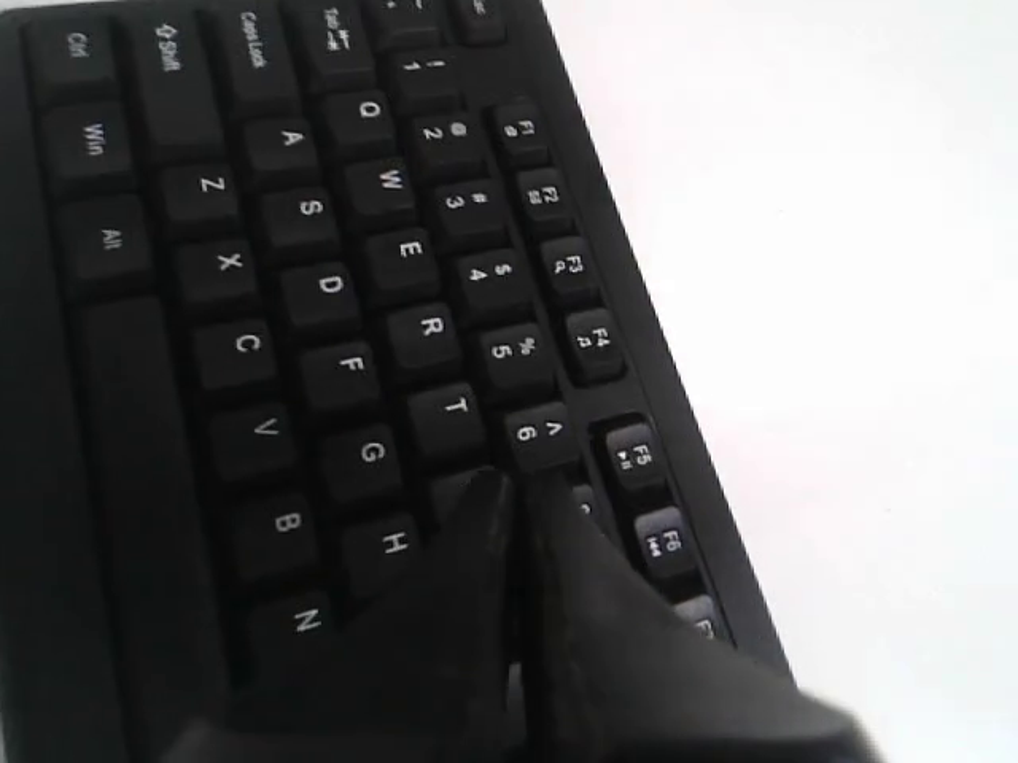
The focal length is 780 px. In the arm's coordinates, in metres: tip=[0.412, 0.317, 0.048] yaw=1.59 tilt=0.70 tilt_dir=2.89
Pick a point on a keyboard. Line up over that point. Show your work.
Keyboard: pixel (320, 277)
Spot straight below the gripper: (466, 576)
Error right in the picture ≈ -0.034 m
Error up in the picture ≈ 0.062 m
Picture right, in the arm's axes = (cos(yaw), sin(yaw)) = (cos(1.59), sin(1.59)) = (-0.019, 1.000)
Picture up, in the arm's axes = (-sin(yaw), cos(yaw)) = (-1.000, -0.019)
Move = error right × picture right + error up × picture up = -0.034 × (-0.019, 1.000) + 0.062 × (-1.000, -0.019) = (-0.061, -0.035) m
Target = tip + move = (0.412, 0.317) + (-0.061, -0.035) = (0.351, 0.282) m
Length of the move = √((-0.061)² + (-0.035)²) = 0.070 m
Lined up already (within 0.02 m)? 0.070 ≥ 0.02, so no
